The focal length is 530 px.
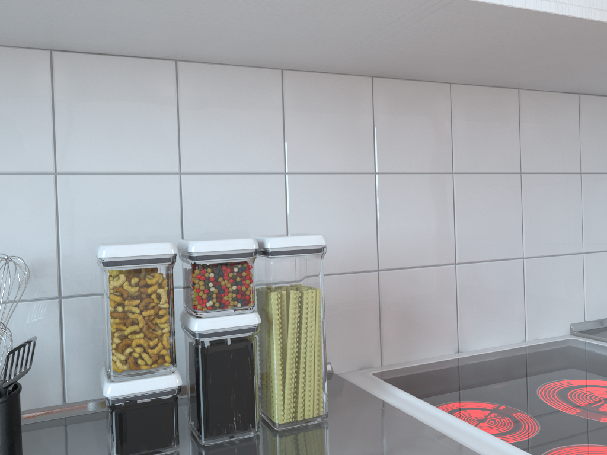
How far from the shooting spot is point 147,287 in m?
0.63

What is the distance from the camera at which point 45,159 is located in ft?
2.56

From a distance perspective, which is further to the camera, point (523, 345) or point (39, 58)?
point (523, 345)

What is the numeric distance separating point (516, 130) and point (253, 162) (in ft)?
2.01

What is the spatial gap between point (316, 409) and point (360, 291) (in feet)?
1.03

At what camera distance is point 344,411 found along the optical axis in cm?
77

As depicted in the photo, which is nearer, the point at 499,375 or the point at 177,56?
the point at 177,56

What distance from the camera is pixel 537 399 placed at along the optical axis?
792mm

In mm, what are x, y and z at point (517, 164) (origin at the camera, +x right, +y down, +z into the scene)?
(502, -124, 1147)

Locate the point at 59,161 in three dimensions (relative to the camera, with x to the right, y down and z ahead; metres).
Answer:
(-0.34, -0.09, 0.79)

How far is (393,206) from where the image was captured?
1.02 meters

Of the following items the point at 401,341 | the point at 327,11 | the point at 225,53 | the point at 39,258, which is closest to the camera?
the point at 327,11

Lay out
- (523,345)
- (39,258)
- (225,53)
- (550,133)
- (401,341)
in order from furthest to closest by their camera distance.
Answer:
1. (550,133)
2. (523,345)
3. (401,341)
4. (225,53)
5. (39,258)

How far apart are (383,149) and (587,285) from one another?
63 centimetres

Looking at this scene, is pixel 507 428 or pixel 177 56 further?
pixel 177 56

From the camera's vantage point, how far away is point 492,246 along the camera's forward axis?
112 centimetres

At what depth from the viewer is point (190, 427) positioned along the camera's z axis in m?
0.71

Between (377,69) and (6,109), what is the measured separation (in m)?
0.61

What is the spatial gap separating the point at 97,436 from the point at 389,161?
0.68 meters

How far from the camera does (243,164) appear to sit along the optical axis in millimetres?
902

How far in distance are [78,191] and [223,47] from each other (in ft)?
1.02

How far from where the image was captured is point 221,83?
887 millimetres

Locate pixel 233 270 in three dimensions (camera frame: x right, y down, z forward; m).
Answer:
(-0.07, 0.06, 0.68)
